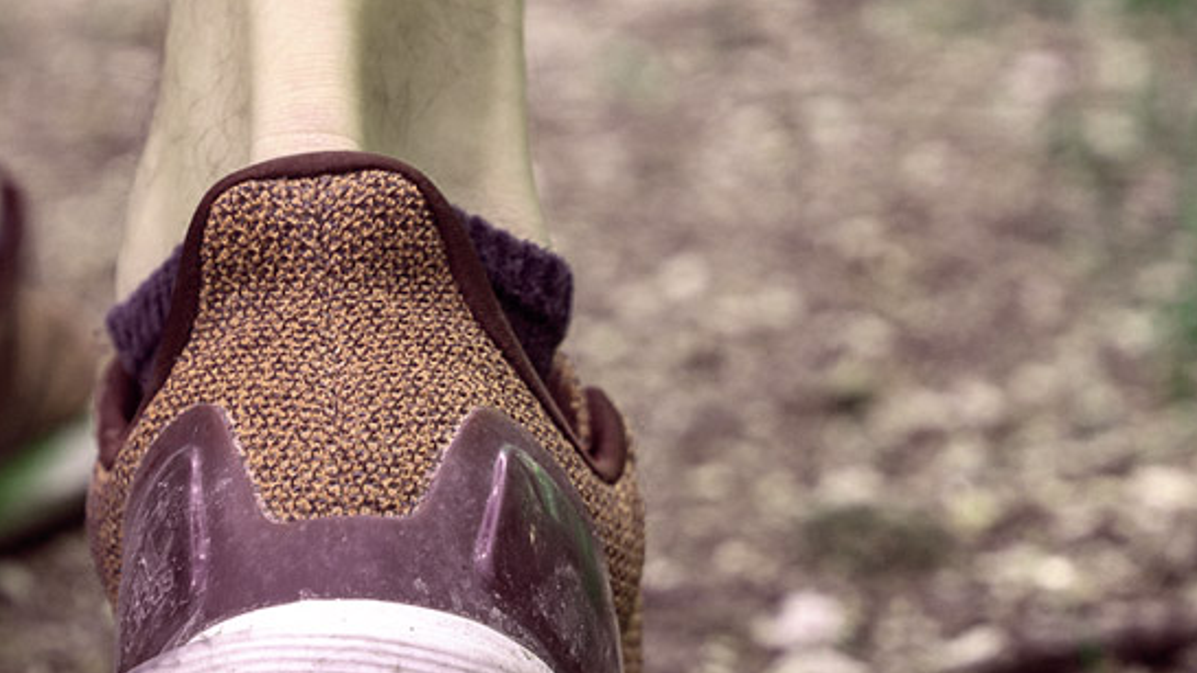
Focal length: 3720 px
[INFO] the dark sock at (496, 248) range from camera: 58 cm
